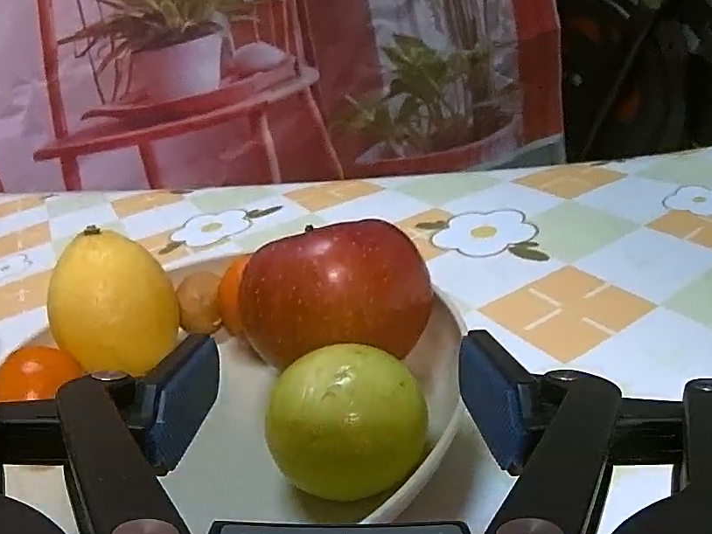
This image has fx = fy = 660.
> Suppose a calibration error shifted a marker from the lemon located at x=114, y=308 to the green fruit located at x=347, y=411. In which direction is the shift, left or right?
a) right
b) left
a) right
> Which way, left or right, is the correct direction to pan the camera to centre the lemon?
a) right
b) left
b) left
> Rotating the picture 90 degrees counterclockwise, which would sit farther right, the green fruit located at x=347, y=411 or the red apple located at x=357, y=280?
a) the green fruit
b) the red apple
a) the green fruit
